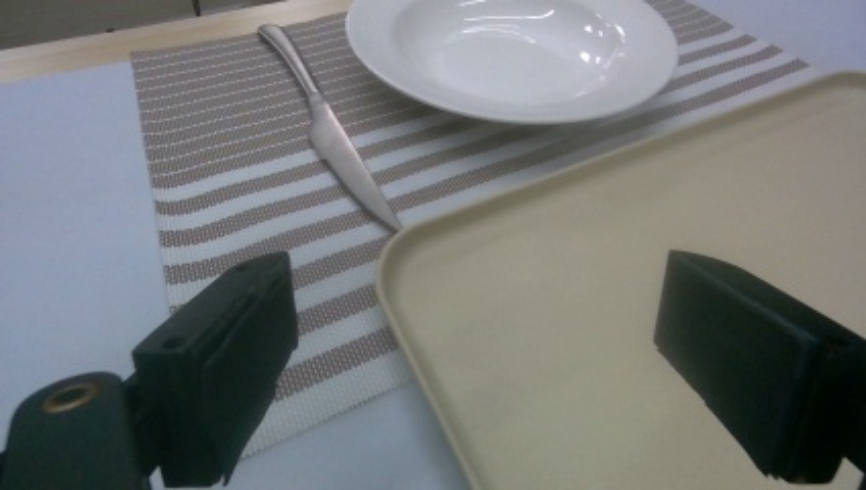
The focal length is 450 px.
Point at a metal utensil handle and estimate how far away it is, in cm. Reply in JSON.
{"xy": [272, 33], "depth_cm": 32.4}
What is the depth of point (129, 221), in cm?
21.8
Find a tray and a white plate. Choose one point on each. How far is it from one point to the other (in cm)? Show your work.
Tray: pixel (517, 284), depth ≈ 20.1 cm
White plate: pixel (536, 62), depth ≈ 31.2 cm
Gap in the image plane ≈ 15.1 cm
Depth gap = 31.2 − 20.1 = 11.1 cm
Total distance = √(gap in the image plane² + depth gap²) = √(15.1² + 11.1²) = 18.7 cm
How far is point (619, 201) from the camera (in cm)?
23.5
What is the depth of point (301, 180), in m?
0.241
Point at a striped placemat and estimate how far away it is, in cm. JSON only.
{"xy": [250, 199], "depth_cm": 23.1}
